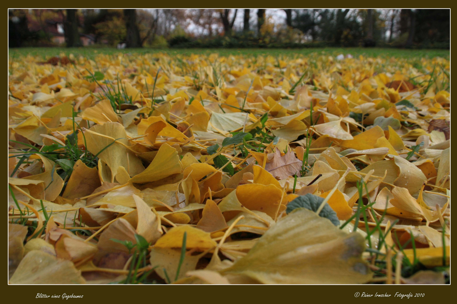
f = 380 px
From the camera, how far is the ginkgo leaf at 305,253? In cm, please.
18.8 centimetres

